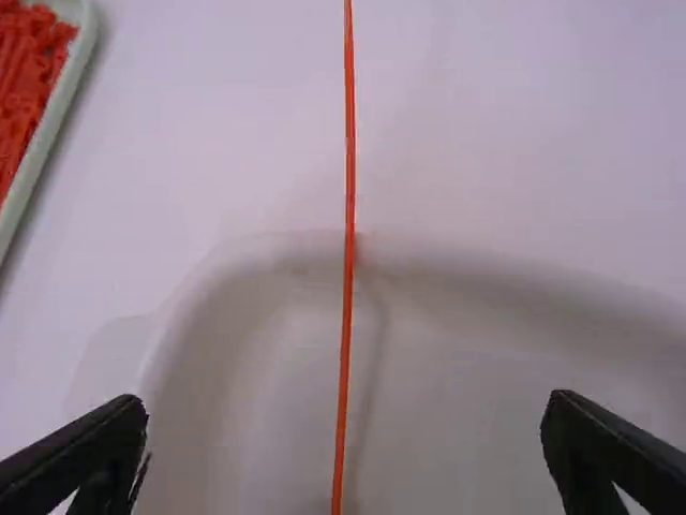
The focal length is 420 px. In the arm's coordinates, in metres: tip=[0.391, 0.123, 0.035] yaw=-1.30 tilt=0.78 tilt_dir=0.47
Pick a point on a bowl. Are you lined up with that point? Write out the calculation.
Bowl: at (481, 354)
Where the gripper would land, going straight down: (381, 409)
Offset right in the picture ≈ 0.037 m
Offset up in the picture ≈ 0.019 m
Picture right, in the arm's axes = (cos(yaw), sin(yaw)) = (cos(-1.30), sin(-1.30)) = (0.267, -0.964)
Picture up, in the arm's axes = (-sin(yaw), cos(yaw)) = (0.964, 0.267)
Move = offset right × picture right + offset up × picture up = 0.037 × (0.267, -0.964) + 0.019 × (0.964, 0.267) = (0.028, -0.031) m
Goal = tip + move = (0.391, 0.123) + (0.028, -0.031) = (0.419, 0.092) m
Distance to move = √(0.028² + (-0.031)²) = 0.042 m
Lined up (within 0.02 m)? 0.042 ≥ 0.02, so no
